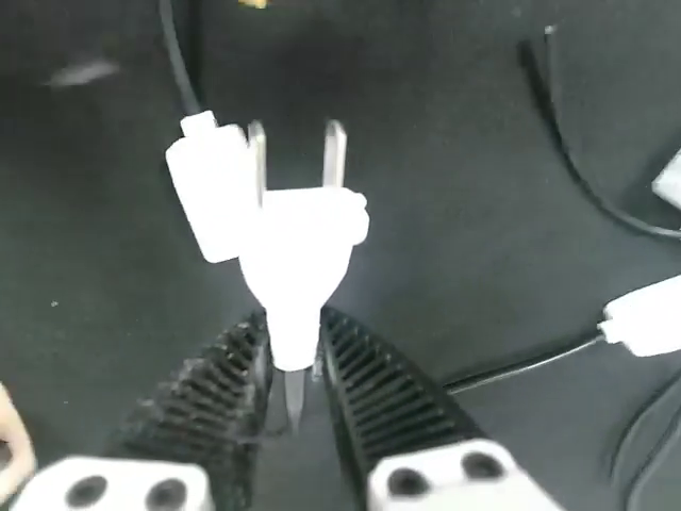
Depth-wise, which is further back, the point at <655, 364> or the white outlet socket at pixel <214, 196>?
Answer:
point at <655, 364>
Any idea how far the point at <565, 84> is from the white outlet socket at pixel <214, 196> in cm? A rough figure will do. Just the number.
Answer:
15
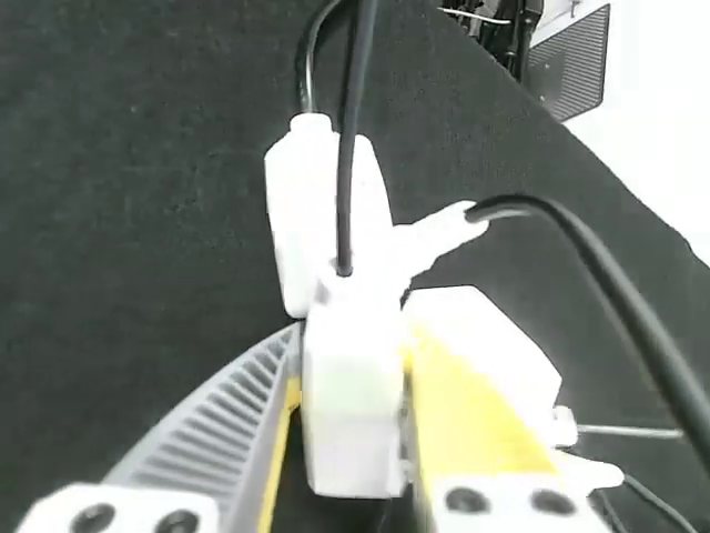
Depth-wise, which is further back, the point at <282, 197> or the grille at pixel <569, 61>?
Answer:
grille at pixel <569, 61>
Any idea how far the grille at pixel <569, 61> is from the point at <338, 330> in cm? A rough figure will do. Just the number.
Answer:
105
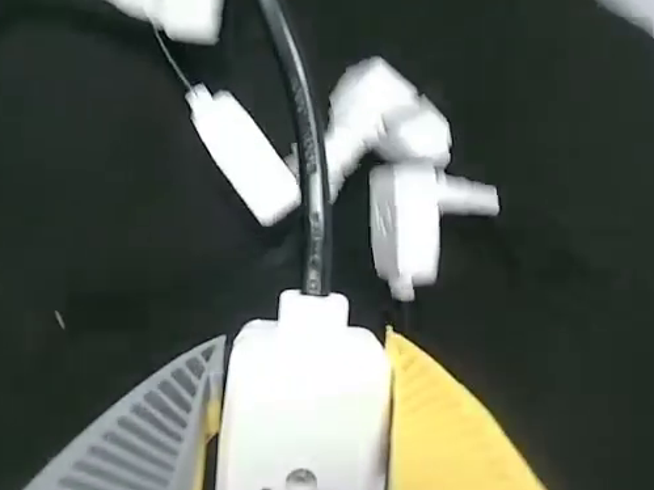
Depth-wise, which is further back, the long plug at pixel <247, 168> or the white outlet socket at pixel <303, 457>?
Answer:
long plug
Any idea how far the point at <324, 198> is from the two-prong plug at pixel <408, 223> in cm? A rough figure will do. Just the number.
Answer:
15
